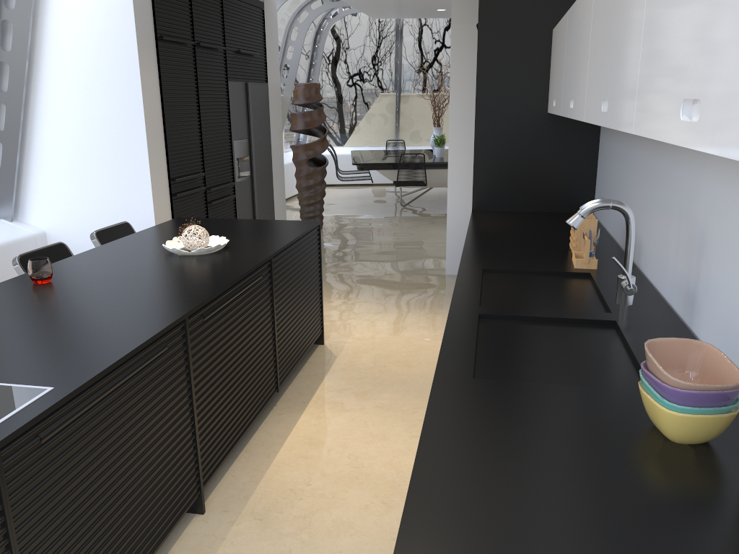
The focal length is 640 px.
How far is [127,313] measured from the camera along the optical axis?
2370 mm

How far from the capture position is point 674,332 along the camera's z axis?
83.5 inches

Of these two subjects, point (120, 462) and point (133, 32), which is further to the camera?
point (133, 32)

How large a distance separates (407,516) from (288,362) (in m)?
2.49

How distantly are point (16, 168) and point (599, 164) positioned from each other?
429cm

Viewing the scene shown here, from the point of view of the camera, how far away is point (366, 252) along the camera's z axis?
23.0ft

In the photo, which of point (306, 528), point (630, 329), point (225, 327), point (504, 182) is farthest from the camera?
point (504, 182)

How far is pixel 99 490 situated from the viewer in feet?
6.16

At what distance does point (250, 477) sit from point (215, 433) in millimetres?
305

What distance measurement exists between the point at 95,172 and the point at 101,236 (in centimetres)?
118

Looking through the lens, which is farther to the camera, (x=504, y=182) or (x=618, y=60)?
(x=504, y=182)

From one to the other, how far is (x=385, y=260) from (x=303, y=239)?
2882 mm

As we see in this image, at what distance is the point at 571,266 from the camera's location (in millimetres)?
2966

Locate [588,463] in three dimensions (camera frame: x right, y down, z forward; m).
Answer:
(0.47, 0.40, 1.36)

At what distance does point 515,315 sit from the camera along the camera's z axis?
7.55 ft

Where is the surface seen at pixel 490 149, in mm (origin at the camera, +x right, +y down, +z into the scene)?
(824, -868, 4362)

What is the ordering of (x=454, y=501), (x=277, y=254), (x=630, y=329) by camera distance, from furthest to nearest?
(x=277, y=254) > (x=630, y=329) > (x=454, y=501)

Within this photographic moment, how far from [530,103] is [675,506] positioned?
3.44 m

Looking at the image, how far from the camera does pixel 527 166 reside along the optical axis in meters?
4.35

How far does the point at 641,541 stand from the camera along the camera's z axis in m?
1.12

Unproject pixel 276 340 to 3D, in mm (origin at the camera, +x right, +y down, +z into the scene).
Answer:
(-492, 339, 3393)

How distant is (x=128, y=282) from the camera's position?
2782mm

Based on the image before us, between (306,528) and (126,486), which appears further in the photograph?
(306,528)
